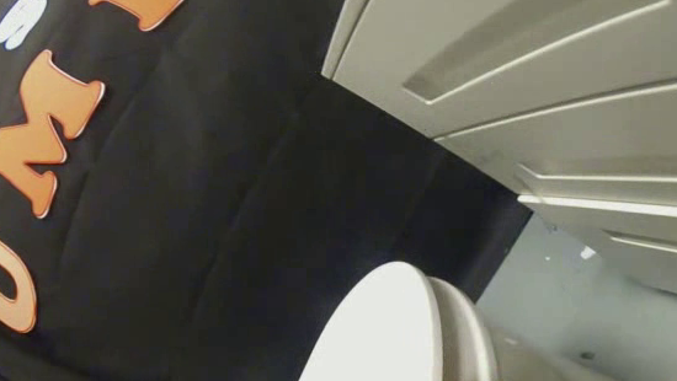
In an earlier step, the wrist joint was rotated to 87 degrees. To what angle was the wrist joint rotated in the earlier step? 87 degrees
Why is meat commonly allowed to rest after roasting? Resting allows the juices to settle, so that less liquid is lost when the meat is carved.
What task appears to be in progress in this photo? No clear task is evident.
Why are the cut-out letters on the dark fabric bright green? The letters are not green; they are orange.
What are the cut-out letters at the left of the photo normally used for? They are normally used to spell out words on a sign or display.
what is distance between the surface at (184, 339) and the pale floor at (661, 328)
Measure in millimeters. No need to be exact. 1146 millimeters
